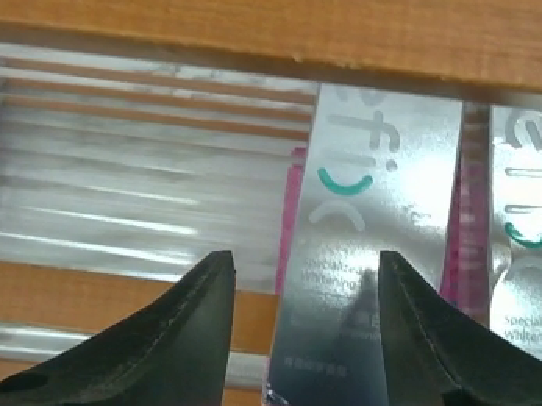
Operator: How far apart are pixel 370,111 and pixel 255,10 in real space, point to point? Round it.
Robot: roughly 4 in
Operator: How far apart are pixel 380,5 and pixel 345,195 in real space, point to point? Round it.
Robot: roughly 4 in
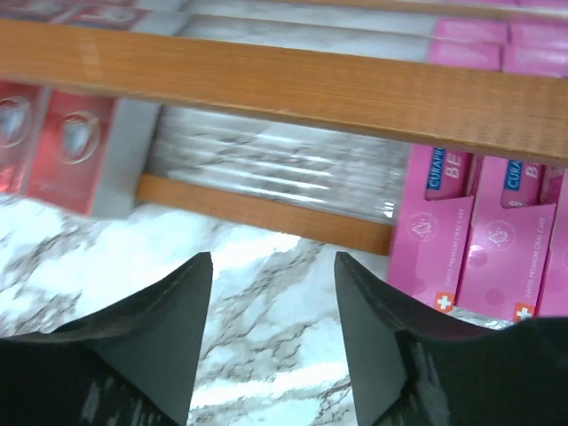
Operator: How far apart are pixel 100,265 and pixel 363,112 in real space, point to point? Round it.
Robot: roughly 11 in
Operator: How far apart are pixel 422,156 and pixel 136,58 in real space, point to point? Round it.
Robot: roughly 6 in
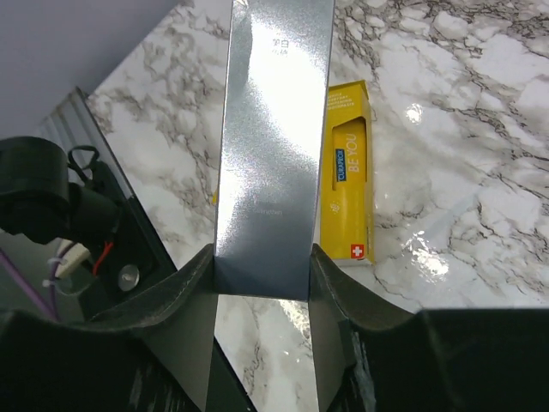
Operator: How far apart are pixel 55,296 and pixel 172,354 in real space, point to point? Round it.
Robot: roughly 17 in
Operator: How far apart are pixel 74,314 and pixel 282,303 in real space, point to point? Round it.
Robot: roughly 10 in
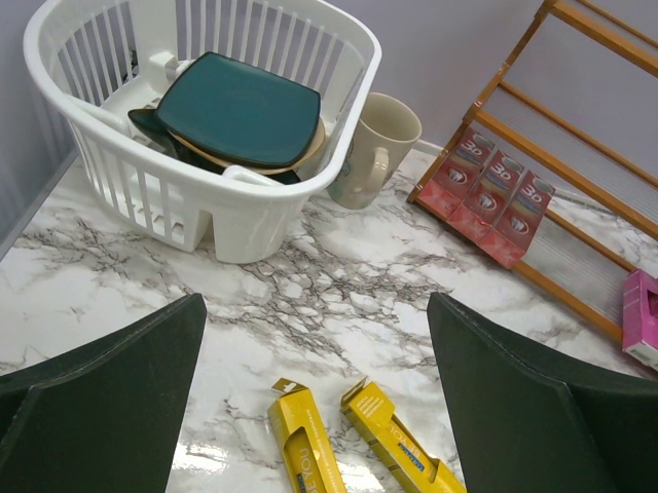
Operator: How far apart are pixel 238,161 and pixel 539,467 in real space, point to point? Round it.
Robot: roughly 17 in
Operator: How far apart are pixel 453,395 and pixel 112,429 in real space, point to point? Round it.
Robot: roughly 4 in
